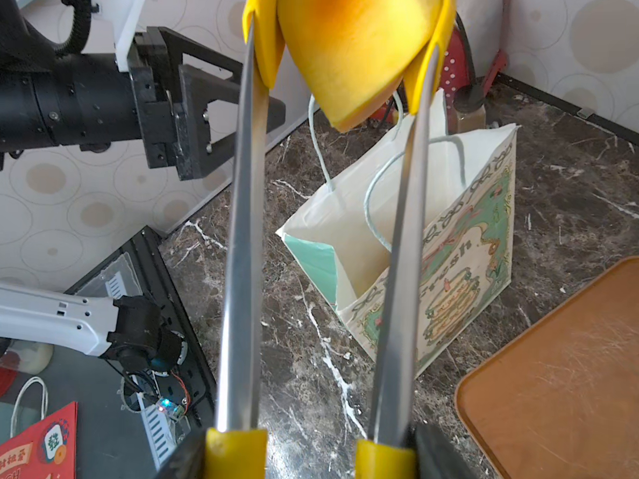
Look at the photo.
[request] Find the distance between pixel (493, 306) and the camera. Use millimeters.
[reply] I'd say 497 millimetres.
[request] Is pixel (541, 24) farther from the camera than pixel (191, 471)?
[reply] yep
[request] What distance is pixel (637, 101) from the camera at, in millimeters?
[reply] 551 millimetres.
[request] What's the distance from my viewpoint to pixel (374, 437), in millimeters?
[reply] 85 millimetres or so.
